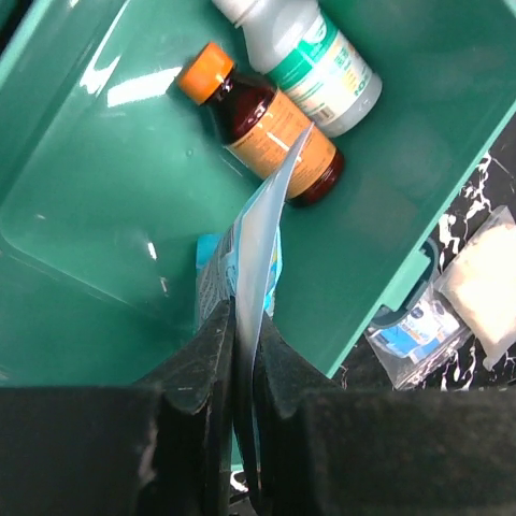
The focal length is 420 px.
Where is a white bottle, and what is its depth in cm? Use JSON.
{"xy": [297, 47], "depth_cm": 21.1}
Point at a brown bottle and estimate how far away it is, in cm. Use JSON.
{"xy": [259, 123], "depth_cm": 21.6}
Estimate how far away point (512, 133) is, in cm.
32.8
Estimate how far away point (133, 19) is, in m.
0.223
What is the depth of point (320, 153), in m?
0.233
